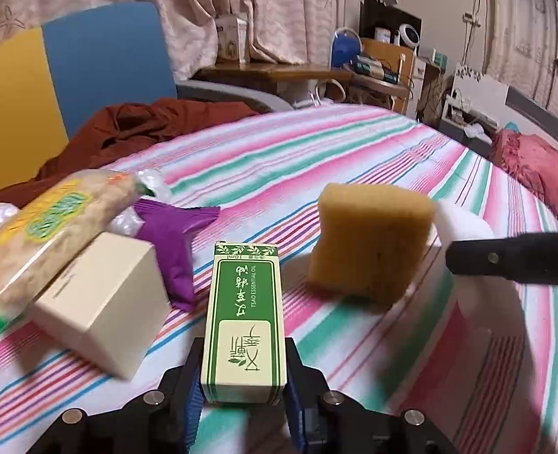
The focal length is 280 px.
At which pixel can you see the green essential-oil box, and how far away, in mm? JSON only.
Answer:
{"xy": [244, 317], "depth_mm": 100}

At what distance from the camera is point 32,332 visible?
112 mm

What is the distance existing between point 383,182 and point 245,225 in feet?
0.551

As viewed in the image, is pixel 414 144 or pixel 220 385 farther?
pixel 414 144

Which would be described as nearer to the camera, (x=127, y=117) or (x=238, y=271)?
(x=238, y=271)

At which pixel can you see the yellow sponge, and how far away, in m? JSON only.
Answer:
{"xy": [372, 241], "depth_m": 0.131}

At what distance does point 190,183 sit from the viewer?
0.250 metres

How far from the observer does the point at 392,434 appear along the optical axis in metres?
0.056

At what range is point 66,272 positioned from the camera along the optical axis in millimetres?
94

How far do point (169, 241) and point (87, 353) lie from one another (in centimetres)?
7.2

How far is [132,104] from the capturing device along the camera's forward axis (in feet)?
1.459

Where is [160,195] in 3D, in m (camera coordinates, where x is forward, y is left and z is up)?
(0.191, 0.087, 0.025)

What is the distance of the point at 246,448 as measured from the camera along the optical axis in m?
0.089

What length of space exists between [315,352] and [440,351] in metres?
0.079

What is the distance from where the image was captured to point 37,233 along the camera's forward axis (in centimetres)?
8.6

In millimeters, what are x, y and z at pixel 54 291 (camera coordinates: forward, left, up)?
(85, 94, -23)

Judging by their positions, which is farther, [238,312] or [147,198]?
[147,198]

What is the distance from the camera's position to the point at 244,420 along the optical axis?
99 mm

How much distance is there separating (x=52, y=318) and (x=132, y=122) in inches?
18.24
